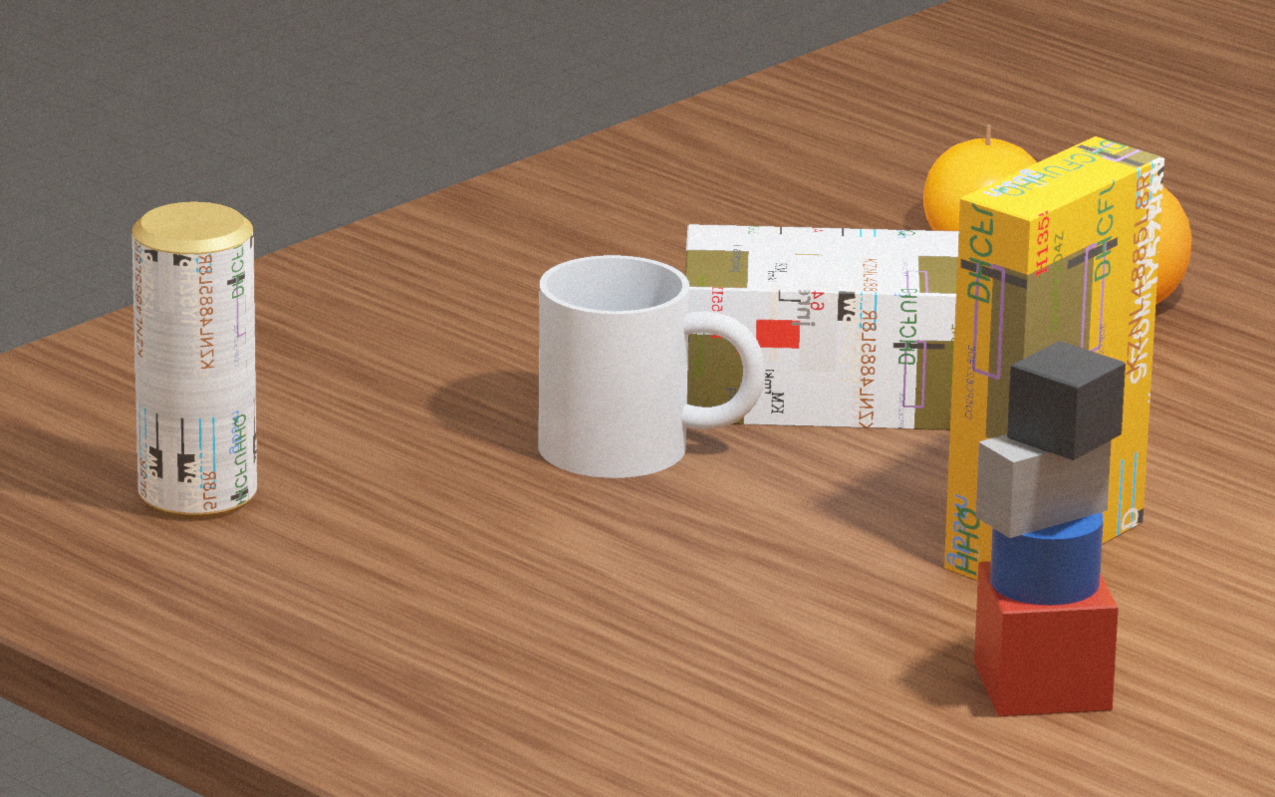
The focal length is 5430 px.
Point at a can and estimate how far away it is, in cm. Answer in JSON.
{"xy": [194, 359], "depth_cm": 238.1}
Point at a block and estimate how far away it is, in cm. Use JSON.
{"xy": [1066, 399], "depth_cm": 220.7}
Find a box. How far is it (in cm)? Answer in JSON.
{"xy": [828, 323], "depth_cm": 249.6}
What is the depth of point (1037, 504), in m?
2.230
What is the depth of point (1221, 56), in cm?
297.6
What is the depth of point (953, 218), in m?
2.681
